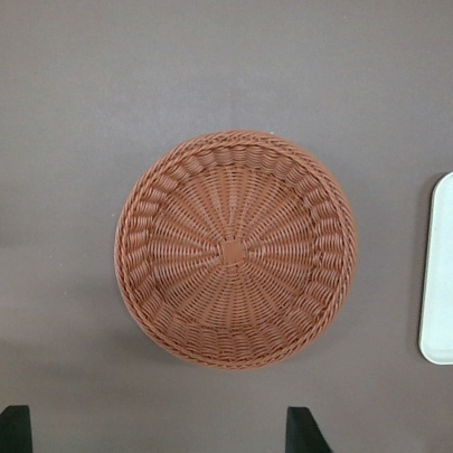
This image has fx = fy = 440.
Q: From the fingertips, how far forward (along the gripper axis) is the basket at pixel (234, 247)? A rough figure will do.
A: It's 16 inches.
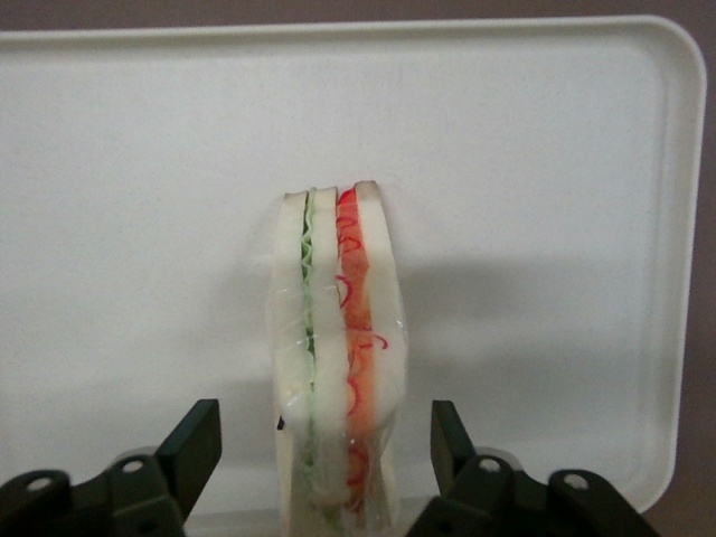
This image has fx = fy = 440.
Q: From the fingertips, how far forward (along the gripper axis) is the cream tray at pixel (537, 168)? A rough figure will do.
A: It's 3 inches.
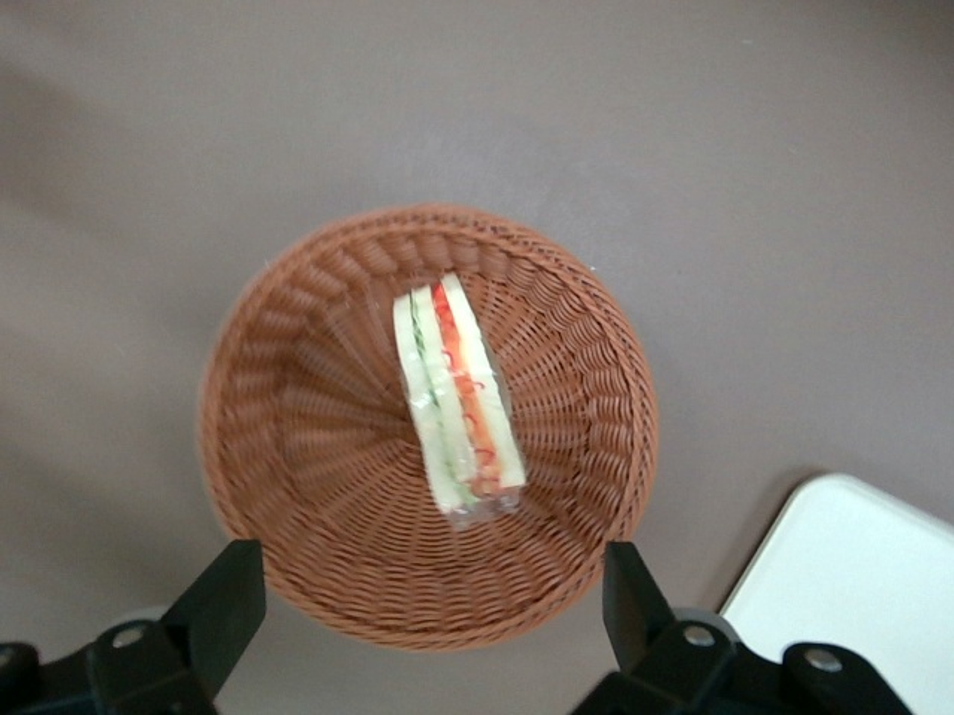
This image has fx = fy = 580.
Q: From the fingertips, how far forward (along the gripper axis) is the sandwich at pixel (455, 396)? A rough figure will do.
A: It's 6 inches.
